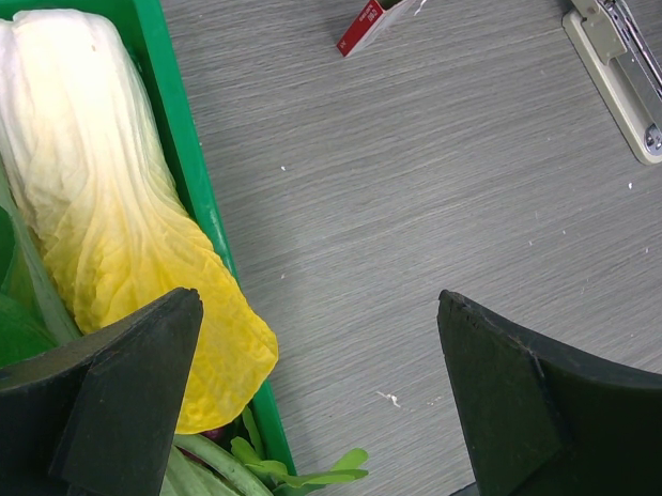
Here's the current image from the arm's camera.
> How much distance separates the camera from the spot at pixel <646, 250>?
377mm
> Depth check: is the spot at pixel <499, 283> in front of the spot at pixel <28, 216> from the camera's point of view? (Y/N)
N
> Work out how far the spot at pixel <299, 98> is from the camera's viewpoint.
282mm
> distance from camera to the spot at pixel <154, 58>?
199mm
